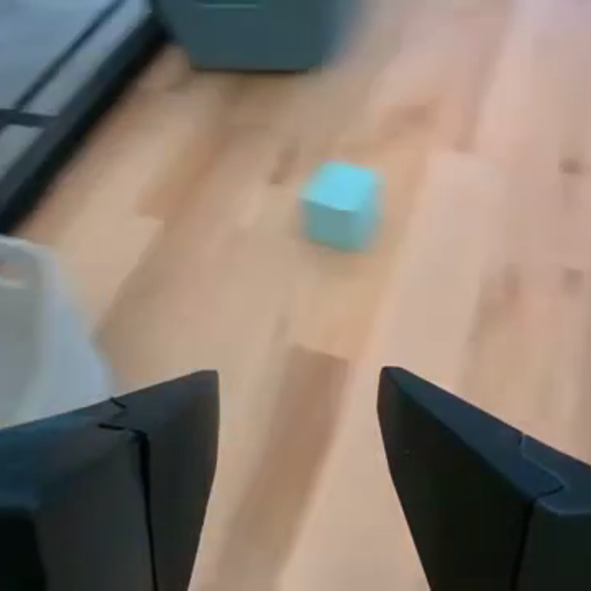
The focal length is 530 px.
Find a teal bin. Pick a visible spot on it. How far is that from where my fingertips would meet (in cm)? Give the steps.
Where the fingertips would meet: pixel (297, 394), depth ≈ 11.0 cm
Teal bin: pixel (245, 35), depth ≈ 34.9 cm
Forward = object depth − fingertip depth = 34.9 − 11.0 = 23.9 cm
Right of the fingertips ≈ -1.2 cm
Down from the fingertips ≈ -19.5 cm
Distance = √(forward² + right² + down²) = √(23.9² + (-1.2)² + (-19.5)²) = 30.9 cm
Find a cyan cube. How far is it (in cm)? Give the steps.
Pixel: (343, 189)
Opposite edges: (331, 246), (352, 165)
Span in the image = √((352 − 331)² + (246 − 165)²) = 84 px
Actual span ≈ 4.2 cm
Distance = focal length × actual span ÷ span in the image = 530 × 4.2 ÷ 84 = 26.5 cm
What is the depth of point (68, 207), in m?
0.332
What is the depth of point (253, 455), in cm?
22.4
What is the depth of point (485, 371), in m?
0.228
